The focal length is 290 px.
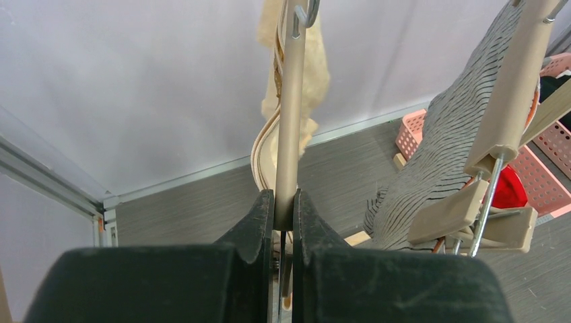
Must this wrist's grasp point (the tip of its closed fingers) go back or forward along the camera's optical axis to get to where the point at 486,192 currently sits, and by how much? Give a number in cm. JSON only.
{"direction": "back", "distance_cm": 2.0}

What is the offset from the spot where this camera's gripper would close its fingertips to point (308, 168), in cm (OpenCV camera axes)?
(5.4, -0.6, 51.4)

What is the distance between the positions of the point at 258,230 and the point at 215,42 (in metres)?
0.388

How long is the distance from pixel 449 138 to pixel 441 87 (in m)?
0.615

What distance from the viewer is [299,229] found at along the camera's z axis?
0.093 metres

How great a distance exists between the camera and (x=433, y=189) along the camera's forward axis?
19.6 centimetres

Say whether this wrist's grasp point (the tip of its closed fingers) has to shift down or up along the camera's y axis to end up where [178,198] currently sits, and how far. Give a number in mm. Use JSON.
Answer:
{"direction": "down", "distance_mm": 58}

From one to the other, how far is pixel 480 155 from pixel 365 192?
508 mm

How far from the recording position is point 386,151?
27.03 inches

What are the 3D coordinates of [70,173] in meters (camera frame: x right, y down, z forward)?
(-0.397, 0.020, 0.533)

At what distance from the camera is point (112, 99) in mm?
432

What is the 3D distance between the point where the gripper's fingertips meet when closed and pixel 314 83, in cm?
6.9

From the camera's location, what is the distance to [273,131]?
0.562 feet

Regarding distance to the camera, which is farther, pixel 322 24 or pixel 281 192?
pixel 322 24

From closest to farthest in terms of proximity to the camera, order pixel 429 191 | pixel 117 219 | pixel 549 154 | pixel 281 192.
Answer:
pixel 281 192, pixel 429 191, pixel 117 219, pixel 549 154

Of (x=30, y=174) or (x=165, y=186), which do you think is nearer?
(x=30, y=174)

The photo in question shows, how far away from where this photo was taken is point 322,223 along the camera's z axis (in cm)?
9.9

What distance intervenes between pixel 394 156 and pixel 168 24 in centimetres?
53.2

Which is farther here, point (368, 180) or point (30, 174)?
point (368, 180)

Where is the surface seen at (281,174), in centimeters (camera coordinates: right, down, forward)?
(-0.2, 0.5, 13.6)

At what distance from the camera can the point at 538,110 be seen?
335 mm

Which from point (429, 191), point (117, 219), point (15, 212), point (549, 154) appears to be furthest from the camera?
point (549, 154)

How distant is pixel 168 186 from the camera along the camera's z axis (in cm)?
64.4

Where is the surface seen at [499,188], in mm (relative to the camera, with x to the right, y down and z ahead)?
(408, 47, 547)

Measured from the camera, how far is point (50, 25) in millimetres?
326

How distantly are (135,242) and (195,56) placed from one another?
15.47 inches

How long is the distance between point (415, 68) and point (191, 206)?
0.571 m
